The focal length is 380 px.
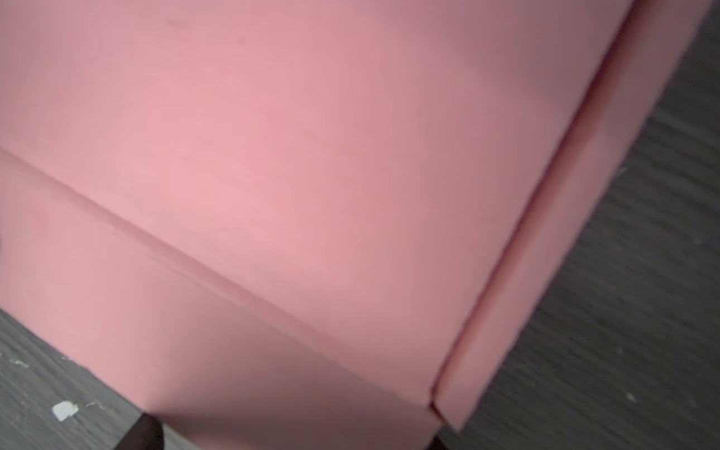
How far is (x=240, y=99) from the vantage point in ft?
0.199

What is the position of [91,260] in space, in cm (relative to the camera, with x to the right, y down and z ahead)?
(-5.5, 0.7, 6.8)

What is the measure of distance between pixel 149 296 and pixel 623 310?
110mm

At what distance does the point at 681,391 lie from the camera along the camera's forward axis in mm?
108

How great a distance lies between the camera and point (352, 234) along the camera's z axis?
6.4 centimetres

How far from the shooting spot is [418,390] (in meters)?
0.068

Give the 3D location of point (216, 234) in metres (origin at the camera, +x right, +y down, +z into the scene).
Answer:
(-0.026, 0.002, 0.065)

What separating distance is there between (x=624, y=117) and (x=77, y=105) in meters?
0.092

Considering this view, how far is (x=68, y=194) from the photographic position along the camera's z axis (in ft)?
0.215

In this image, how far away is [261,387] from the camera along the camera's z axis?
0.071 m

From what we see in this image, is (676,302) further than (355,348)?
Yes

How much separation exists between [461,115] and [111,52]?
0.063m

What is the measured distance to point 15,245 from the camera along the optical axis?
0.071 metres

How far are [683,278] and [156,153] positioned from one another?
0.120 m

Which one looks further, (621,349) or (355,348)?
(621,349)

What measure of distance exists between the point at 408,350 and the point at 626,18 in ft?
0.180

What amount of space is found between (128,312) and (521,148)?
77 mm

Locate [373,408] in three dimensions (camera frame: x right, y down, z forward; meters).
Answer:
(0.002, 0.030, 0.069)

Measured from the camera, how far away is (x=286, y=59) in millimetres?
60

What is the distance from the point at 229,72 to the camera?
60 mm

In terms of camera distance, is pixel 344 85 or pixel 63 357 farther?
pixel 63 357
